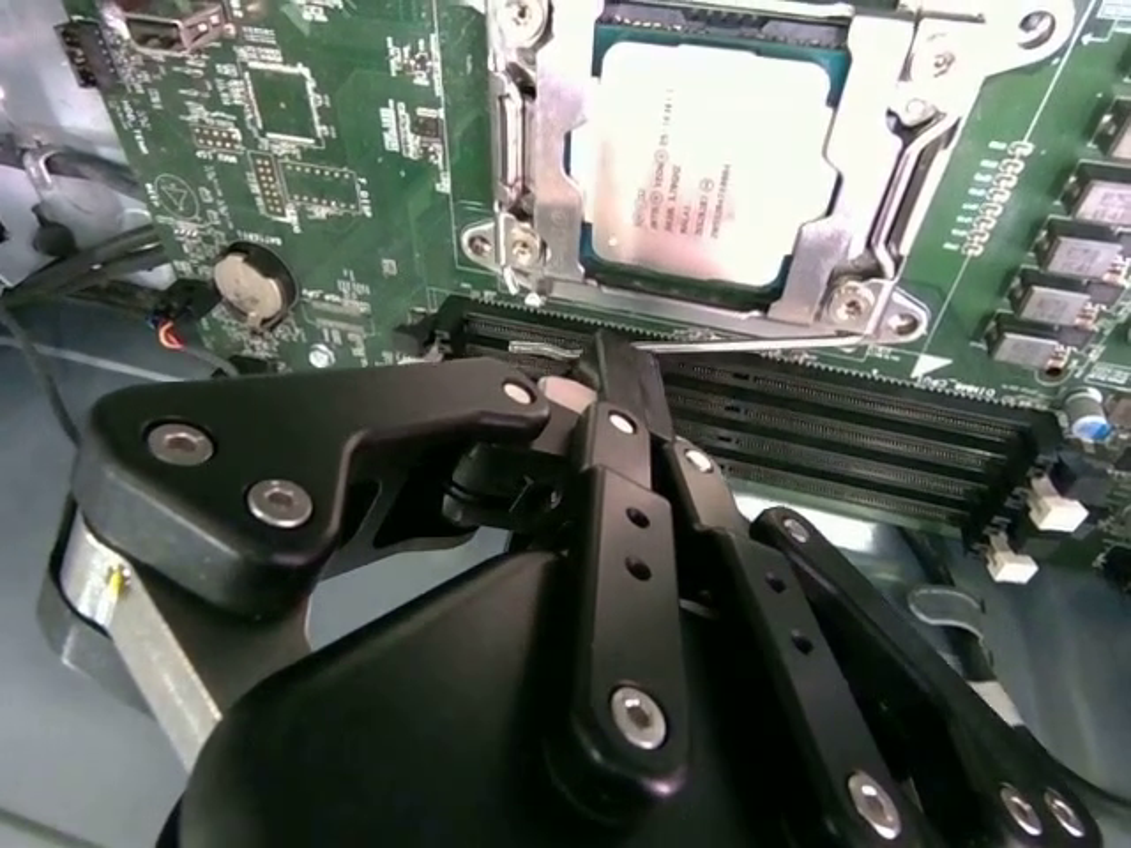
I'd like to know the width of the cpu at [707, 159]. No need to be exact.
approx. 4 cm
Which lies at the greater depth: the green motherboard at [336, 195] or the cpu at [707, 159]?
the green motherboard
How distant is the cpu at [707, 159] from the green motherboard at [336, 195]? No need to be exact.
approx. 9 cm
